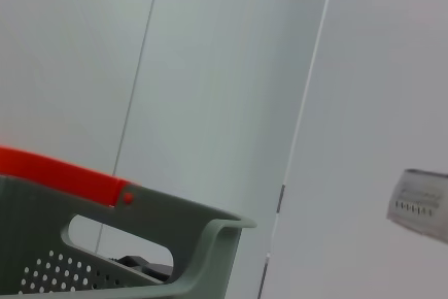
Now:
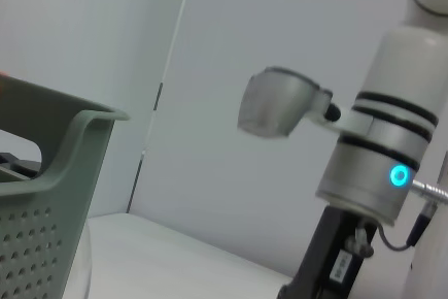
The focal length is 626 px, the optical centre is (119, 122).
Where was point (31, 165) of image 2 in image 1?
[162, 269]
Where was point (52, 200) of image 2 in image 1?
out of view
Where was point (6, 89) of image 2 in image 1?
[139, 198]
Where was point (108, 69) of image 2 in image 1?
[230, 173]
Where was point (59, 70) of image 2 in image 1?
[183, 176]
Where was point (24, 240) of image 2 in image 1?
out of view
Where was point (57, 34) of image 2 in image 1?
[180, 142]
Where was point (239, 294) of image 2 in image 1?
out of view
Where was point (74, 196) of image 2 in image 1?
out of view
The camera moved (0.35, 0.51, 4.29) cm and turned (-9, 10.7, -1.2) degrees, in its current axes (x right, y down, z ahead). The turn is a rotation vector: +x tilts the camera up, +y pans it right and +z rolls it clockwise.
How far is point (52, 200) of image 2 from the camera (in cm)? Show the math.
Match in image 1: out of view, so can't triangulate
Estimated depth ~ 31.6 cm
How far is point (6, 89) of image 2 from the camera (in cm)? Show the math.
Match in image 1: (139, 198)
Lens distortion: small
Corrected for the turn = (139, 198) rotated by (9, -10.7, 1.2) degrees = (21, 98)
Disparity in x = 21 - 6 = 15 px
Pixels from centre = 21 - 119 = -98 px
Depth = (focal length * move right - pixels from centre * move ahead) / disparity = (626 * 0.35 - (-98) * 4.29) / 15 = (219.1 - (-420.42)) / 15 = 639.52 / 15 = 42.6 cm
